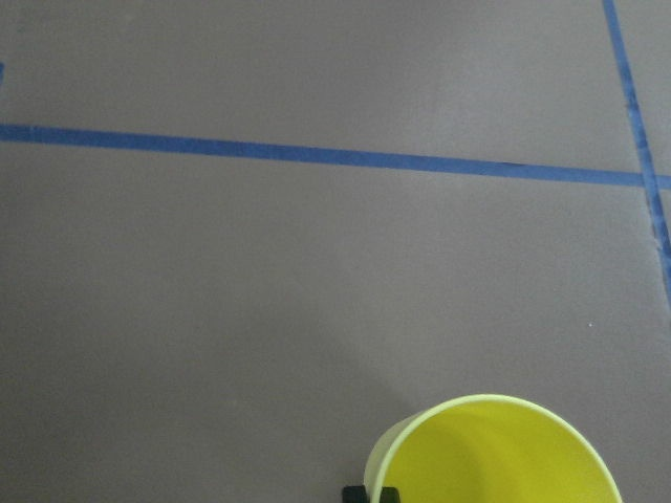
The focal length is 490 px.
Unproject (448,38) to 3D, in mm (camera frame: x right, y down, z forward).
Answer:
(73, -140, 315)

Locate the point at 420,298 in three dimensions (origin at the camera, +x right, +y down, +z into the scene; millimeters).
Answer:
(45, 23, 260)

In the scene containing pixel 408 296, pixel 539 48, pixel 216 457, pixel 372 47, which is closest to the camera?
pixel 216 457

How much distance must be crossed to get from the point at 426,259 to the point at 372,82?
114mm

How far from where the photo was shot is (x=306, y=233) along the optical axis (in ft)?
0.85

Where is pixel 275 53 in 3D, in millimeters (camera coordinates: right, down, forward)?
(-36, -119, 290)

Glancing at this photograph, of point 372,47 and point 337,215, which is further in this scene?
point 372,47

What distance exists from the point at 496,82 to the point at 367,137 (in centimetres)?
9.8

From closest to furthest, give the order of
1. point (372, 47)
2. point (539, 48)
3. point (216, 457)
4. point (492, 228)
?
point (216, 457)
point (492, 228)
point (372, 47)
point (539, 48)

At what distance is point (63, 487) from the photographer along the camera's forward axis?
0.683 ft

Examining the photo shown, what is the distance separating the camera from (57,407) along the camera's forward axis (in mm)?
217

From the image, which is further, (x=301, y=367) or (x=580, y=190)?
(x=580, y=190)

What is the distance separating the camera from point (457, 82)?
0.31 metres

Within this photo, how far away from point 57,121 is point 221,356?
15.2 centimetres

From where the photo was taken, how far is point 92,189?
0.25 m

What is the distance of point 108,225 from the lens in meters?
0.24

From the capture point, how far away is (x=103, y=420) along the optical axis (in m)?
0.22

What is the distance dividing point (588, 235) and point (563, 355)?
7.6 centimetres

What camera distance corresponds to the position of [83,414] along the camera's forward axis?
8.56 inches

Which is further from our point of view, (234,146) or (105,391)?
(234,146)

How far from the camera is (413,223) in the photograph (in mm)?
272

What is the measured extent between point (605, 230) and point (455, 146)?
10.3 centimetres

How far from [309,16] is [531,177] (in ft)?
0.55
